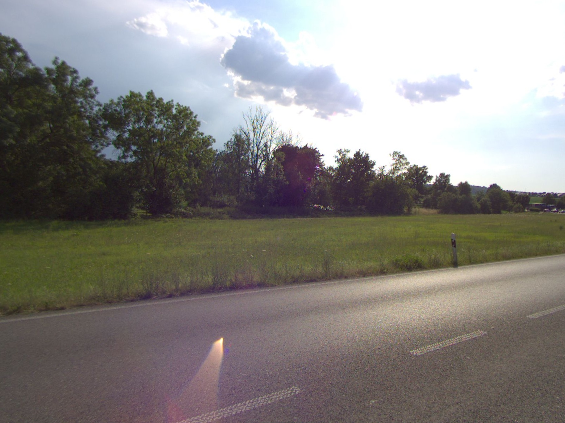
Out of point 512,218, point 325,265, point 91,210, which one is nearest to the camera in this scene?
point 325,265

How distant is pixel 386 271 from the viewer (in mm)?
9328

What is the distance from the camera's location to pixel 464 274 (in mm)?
8791

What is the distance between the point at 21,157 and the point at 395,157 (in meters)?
67.2

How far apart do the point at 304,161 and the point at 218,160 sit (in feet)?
50.7

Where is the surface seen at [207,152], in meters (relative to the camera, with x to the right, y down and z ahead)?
(-8.66, -6.56, 40.41)

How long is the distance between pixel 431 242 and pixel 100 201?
97.2 ft

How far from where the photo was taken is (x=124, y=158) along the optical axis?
36.7 metres

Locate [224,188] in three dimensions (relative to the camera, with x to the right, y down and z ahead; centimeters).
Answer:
(-1032, -394, 6172)

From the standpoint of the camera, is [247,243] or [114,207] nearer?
[247,243]

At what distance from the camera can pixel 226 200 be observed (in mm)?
51000

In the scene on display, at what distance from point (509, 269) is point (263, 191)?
138 feet

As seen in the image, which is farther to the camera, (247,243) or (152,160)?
(152,160)

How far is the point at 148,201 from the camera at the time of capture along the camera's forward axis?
3828 cm

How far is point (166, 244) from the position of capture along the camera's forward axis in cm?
1642

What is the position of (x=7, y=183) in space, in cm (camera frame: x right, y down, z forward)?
(-2369, -233, 3057)

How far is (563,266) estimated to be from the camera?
1037 centimetres

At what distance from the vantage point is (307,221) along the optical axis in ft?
120

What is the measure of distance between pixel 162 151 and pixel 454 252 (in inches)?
1367

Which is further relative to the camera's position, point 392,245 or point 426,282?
point 392,245

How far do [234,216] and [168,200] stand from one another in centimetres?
798

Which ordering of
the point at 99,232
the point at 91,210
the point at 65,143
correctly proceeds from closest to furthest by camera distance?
the point at 99,232 → the point at 91,210 → the point at 65,143

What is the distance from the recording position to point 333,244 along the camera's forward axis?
17.8 metres
